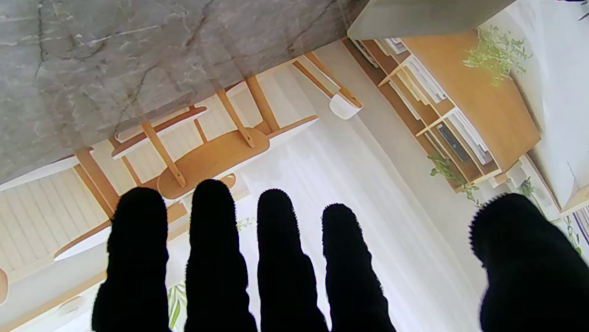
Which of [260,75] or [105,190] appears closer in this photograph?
[105,190]

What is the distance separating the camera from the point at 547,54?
26.75 inches

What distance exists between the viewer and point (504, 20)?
26.66 inches

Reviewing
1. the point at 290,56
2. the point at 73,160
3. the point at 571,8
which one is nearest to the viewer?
the point at 73,160

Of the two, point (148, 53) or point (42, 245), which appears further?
point (42, 245)

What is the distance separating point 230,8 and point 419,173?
37.8 cm

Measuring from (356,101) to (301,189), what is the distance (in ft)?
0.613

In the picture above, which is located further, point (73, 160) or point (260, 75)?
point (260, 75)

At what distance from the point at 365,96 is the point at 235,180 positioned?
0.267 meters

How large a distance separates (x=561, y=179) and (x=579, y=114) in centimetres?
16.4

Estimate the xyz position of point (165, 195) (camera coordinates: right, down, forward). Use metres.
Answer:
(-0.188, 0.043, 0.482)

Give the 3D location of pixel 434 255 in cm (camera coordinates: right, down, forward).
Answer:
(21.4, 13.7, 49.1)

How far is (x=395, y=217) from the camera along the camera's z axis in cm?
50.2

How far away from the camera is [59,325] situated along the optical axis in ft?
1.367

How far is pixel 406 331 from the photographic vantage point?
45.2 centimetres

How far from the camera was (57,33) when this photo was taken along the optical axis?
0.237 metres

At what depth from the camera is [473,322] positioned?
0.474 metres

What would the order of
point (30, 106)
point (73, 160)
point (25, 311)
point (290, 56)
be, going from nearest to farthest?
1. point (30, 106)
2. point (25, 311)
3. point (73, 160)
4. point (290, 56)

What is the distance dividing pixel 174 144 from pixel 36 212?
199 mm

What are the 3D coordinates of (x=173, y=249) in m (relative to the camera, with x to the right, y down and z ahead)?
(-0.168, 0.116, 0.459)

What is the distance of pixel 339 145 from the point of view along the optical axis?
1.744 ft

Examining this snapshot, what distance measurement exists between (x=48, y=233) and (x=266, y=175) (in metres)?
0.301

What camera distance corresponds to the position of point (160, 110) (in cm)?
48.1
